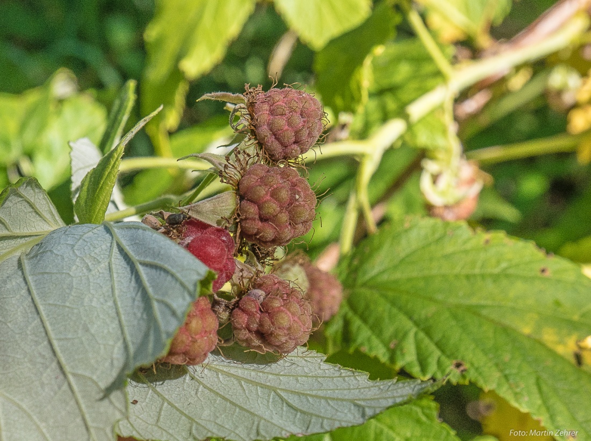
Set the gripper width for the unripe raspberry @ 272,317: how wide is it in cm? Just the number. 1.5
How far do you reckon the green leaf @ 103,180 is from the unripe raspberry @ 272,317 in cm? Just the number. 4.0
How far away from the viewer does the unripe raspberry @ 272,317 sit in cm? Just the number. 15.3
